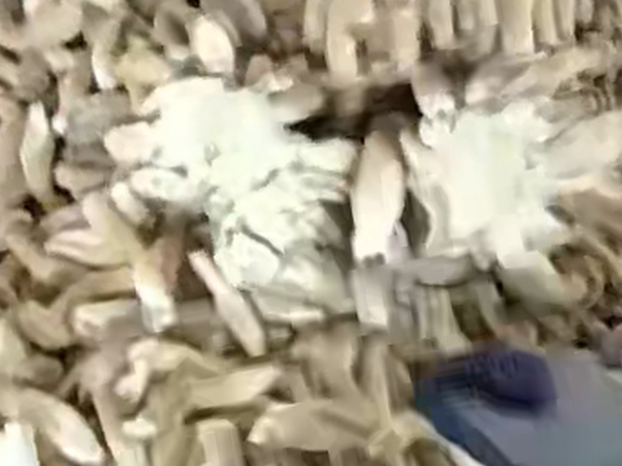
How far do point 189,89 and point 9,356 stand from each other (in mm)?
178

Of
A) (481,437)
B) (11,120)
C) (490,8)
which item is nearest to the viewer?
(481,437)

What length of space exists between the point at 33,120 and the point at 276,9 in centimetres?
16.9

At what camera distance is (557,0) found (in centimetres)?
52.3

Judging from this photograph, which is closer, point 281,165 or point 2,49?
point 281,165

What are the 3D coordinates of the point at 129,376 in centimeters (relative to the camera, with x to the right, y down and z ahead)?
(-9.8, 7.7, 55.3)

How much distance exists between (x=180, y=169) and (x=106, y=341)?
0.107 metres

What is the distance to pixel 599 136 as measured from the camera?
0.491 m

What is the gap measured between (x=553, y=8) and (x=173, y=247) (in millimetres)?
246

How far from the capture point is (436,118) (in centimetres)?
52.3

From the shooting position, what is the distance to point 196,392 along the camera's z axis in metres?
0.554

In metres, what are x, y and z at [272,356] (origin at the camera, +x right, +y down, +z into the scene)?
(-0.021, 0.068, 0.568)

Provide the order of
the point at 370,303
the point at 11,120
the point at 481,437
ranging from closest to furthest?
the point at 481,437 → the point at 370,303 → the point at 11,120

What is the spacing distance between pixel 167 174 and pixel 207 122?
3.5 cm

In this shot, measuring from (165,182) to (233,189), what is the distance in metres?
0.037

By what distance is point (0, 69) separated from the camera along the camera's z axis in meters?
0.670

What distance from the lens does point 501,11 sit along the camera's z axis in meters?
0.504

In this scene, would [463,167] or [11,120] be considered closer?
[463,167]

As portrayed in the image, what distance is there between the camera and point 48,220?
24.64 inches

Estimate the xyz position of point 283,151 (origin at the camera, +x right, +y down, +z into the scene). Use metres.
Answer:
(-0.014, -0.042, 0.525)

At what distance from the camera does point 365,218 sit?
530 mm

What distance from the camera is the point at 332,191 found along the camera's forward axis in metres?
0.540

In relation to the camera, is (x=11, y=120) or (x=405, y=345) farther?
(x=11, y=120)
